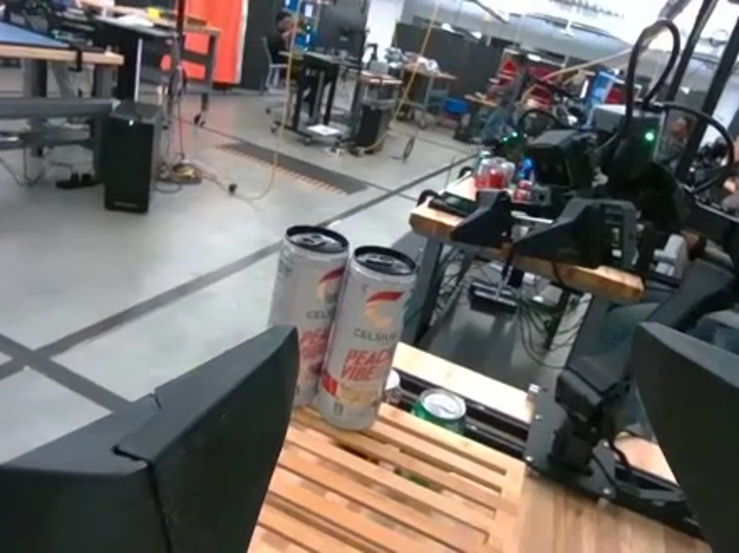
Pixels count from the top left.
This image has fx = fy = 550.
Input: From the jaws, how far left or right is the can at (x=310, y=267)? Roughly is fine.
Output: Left: 0.10 meters
Input: Tell me whether the jaws would still fall short of the can at (x=310, y=267) once pushed 0.8 meters along their axis. (yes/no)
Output: No
